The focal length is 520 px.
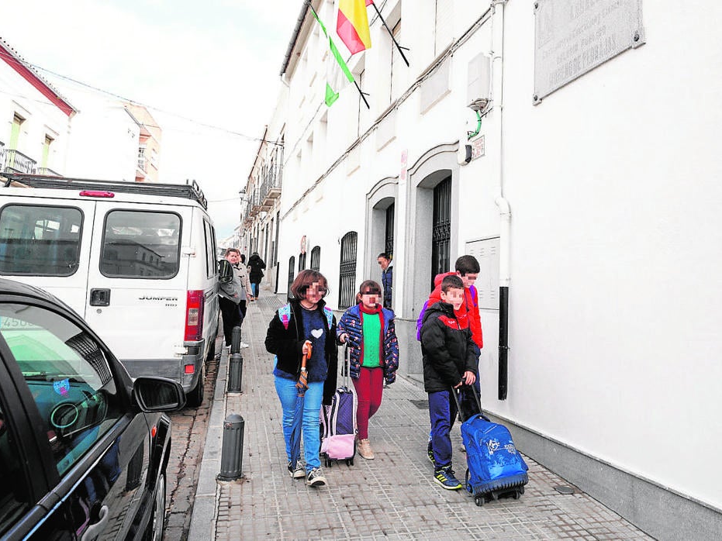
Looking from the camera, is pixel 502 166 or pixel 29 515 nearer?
pixel 29 515

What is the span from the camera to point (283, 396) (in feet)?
13.5

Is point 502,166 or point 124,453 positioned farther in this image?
point 502,166

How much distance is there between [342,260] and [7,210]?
7612 mm

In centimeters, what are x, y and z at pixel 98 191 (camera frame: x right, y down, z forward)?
(-276, -83, 579)

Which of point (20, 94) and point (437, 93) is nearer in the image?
point (437, 93)

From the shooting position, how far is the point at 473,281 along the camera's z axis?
4.72 metres

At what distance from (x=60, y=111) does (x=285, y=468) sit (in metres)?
28.8

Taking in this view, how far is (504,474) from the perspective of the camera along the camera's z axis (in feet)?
12.4

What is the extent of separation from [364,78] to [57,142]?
2204 cm

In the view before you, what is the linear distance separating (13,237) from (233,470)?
3437mm

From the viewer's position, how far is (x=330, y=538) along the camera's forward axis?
132 inches

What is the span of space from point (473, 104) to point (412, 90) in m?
2.66

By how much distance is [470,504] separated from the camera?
12.5ft

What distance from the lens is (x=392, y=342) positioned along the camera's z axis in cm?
473

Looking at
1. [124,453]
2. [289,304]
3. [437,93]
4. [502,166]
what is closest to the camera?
[124,453]

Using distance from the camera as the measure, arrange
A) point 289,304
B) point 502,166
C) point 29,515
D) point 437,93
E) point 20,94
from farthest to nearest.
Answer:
point 20,94, point 437,93, point 502,166, point 289,304, point 29,515

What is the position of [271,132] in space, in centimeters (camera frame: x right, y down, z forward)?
(-508, -800, 3069)

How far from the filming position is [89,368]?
89.1 inches

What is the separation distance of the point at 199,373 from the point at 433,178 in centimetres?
415

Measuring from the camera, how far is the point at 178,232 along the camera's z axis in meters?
5.82

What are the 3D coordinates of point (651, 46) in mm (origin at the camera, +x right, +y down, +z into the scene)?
(2098, -1622, 3592)

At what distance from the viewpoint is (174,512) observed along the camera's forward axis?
3894 millimetres
